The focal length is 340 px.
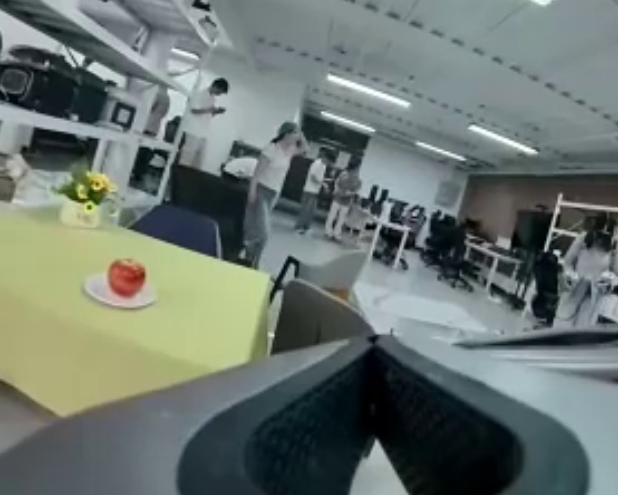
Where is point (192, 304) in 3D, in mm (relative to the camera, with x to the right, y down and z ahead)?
(-266, 134, 785)

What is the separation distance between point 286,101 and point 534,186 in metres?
4.03

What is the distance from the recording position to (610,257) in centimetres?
204.7

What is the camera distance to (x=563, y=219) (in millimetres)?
3929

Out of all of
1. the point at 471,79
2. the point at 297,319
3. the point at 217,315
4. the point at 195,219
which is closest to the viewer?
the point at 217,315

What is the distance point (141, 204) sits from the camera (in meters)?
2.25

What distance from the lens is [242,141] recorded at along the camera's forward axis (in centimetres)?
499.4

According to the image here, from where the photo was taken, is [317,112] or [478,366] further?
[317,112]

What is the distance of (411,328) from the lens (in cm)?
221.1

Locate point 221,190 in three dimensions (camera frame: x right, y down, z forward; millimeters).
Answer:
(-457, -286, 1740)

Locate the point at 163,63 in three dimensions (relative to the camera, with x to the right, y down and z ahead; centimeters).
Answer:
(-125.2, -146.1, 245.9)

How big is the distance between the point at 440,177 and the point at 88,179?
15.719 ft

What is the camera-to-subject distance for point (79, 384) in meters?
0.46

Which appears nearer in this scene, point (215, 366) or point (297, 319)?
point (215, 366)

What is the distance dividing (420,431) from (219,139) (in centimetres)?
541.3

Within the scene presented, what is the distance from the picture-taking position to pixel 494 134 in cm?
400.6

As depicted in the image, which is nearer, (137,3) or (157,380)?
(157,380)

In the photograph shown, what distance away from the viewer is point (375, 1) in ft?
8.22

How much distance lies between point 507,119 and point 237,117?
13.358 ft

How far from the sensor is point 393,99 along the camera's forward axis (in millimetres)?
4006

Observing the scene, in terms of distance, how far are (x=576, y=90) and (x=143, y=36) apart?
13.755 ft

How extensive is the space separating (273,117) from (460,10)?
3249 mm

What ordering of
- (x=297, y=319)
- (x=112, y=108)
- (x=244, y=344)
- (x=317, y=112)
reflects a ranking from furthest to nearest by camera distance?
(x=317, y=112) > (x=112, y=108) > (x=297, y=319) > (x=244, y=344)
